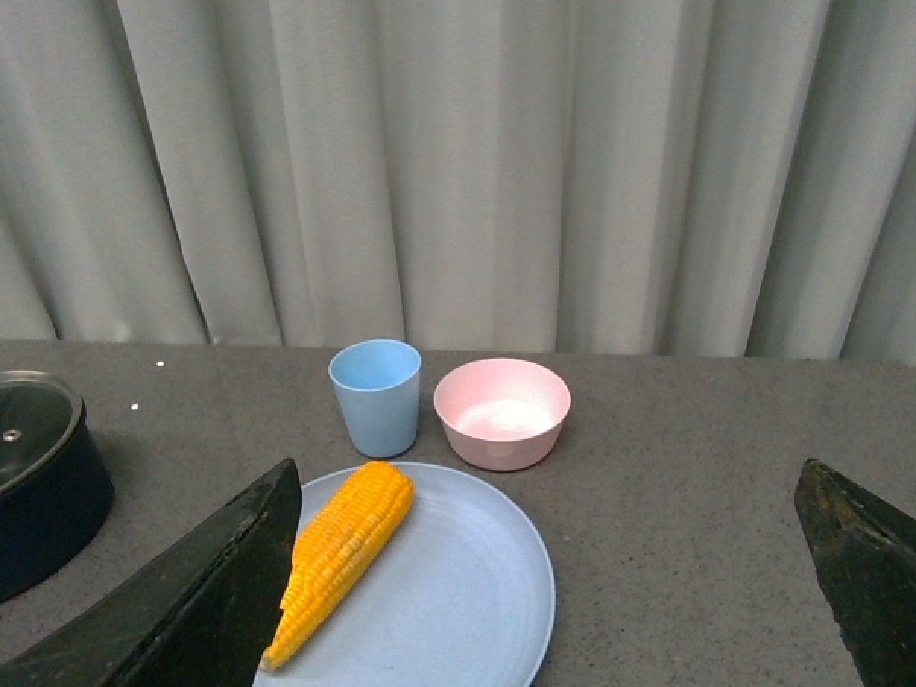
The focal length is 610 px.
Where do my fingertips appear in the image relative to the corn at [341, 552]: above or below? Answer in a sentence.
In the image, the fingertips are above the corn at [341, 552].
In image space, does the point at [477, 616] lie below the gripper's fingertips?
Yes.
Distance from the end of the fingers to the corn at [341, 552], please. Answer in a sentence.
The gap from the gripper tips to the corn at [341, 552] is around 321 mm.
